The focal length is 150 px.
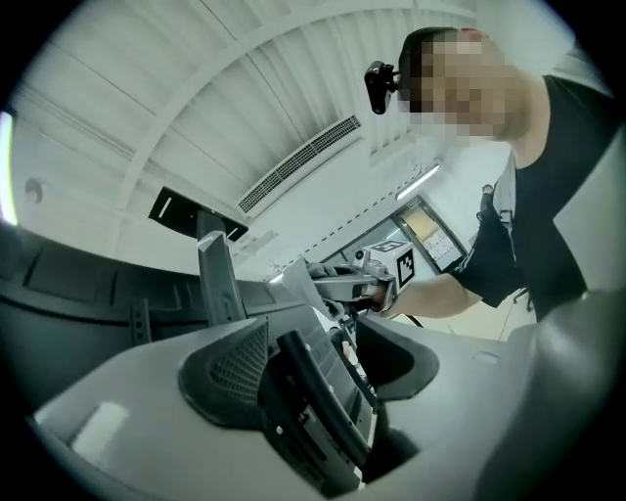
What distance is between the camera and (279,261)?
340.8 centimetres

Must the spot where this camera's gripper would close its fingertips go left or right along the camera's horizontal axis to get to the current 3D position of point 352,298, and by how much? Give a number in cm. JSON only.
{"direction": "right", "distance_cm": 4.7}

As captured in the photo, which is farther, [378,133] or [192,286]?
[378,133]

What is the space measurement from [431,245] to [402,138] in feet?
8.579

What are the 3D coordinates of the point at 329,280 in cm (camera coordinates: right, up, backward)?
(2.1, -4.2, -19.2)

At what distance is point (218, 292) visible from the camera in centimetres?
22.2

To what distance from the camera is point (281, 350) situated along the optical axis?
0.818ft

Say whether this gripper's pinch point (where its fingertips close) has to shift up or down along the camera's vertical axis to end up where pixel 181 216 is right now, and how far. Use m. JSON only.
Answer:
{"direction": "up", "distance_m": 0.131}

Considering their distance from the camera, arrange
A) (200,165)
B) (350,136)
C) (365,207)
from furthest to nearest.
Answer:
(365,207) → (350,136) → (200,165)

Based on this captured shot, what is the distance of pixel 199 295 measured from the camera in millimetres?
282

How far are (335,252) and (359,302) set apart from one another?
3785 mm

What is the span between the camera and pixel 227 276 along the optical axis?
25.9cm

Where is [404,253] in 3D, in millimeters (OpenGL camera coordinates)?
(145, -9, -212)

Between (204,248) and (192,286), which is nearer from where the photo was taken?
(204,248)

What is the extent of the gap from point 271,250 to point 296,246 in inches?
24.96

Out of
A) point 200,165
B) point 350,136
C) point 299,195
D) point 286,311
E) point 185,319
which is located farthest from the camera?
point 299,195

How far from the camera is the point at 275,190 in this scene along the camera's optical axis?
1.329 metres

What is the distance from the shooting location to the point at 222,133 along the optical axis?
89.6 cm

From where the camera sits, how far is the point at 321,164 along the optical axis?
1344mm

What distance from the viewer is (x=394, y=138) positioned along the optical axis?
5.737 feet

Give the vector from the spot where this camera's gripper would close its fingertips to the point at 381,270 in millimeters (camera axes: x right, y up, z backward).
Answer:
(98, 19, -105)

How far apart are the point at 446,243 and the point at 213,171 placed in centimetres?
459.7

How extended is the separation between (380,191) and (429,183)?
162.1cm

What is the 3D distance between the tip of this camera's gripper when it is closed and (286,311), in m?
0.457

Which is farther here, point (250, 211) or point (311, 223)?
point (311, 223)

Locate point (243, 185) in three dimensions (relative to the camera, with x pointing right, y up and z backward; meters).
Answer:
(-0.743, 0.670, -1.414)

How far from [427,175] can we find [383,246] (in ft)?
10.753
